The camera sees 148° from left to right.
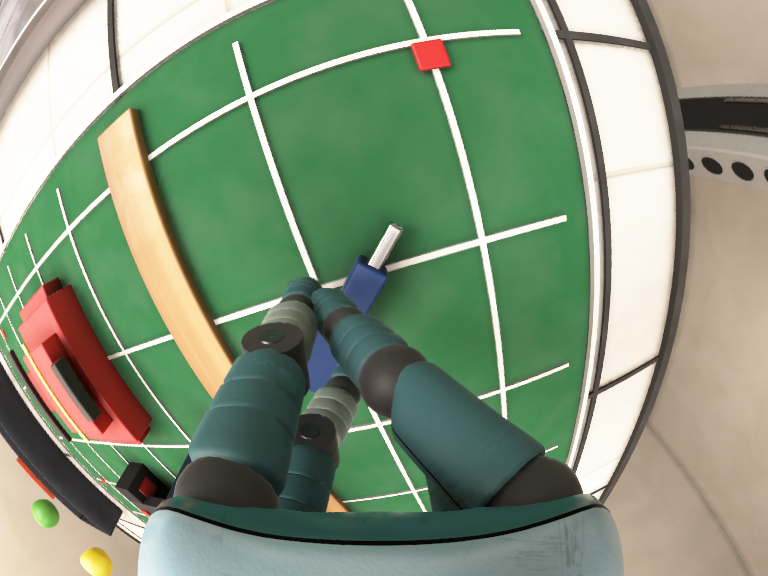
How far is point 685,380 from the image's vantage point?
1106 mm

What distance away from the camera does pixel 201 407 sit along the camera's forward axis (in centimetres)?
21.3

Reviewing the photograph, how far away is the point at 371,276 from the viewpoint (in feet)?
0.498

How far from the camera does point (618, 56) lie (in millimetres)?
119

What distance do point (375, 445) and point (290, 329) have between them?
0.195m

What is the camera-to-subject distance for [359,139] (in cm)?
14.3

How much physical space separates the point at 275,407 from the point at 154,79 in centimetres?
21.1

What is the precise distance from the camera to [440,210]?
159mm

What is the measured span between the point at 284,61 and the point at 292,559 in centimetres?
19.0

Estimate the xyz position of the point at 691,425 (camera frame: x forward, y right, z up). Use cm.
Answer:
(101.1, 196.6, -87.9)

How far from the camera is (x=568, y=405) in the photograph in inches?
8.88

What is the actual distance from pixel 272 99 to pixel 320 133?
0.035 metres

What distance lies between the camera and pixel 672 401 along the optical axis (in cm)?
122.6

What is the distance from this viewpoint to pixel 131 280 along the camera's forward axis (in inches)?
6.58

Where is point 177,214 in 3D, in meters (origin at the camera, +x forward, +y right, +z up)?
(0.153, -0.130, 0.046)

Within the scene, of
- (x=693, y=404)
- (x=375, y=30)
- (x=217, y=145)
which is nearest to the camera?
(x=375, y=30)

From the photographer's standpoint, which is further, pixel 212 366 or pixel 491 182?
pixel 212 366

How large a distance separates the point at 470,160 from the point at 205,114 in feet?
0.512

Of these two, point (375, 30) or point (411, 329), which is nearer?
point (375, 30)

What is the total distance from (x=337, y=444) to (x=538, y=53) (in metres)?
0.225

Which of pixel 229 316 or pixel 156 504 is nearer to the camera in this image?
pixel 229 316

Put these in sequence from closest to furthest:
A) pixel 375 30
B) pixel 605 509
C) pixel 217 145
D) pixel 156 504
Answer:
pixel 605 509
pixel 375 30
pixel 217 145
pixel 156 504

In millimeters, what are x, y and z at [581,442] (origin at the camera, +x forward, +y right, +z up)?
(256, 226, -177)
